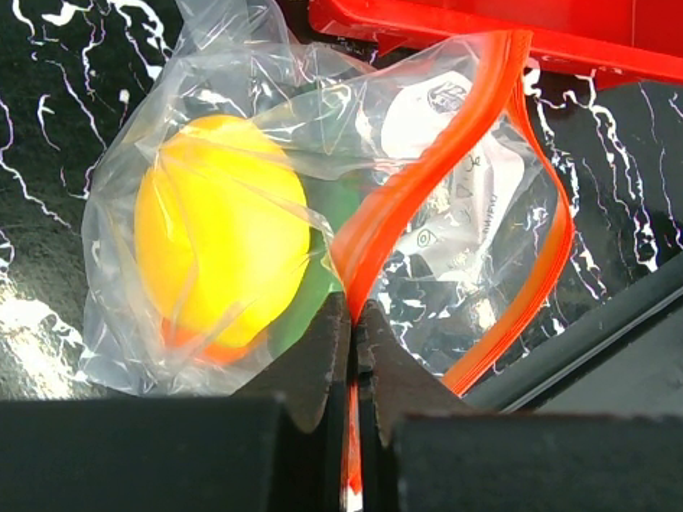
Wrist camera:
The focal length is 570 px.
1. A vertical line starts at the photo's centre and slides sideways. To cross the lemon before reaching a side edge, which way should it slide, right or left?
left
2. Of right or left, which half of the picture contains the lemon?
left
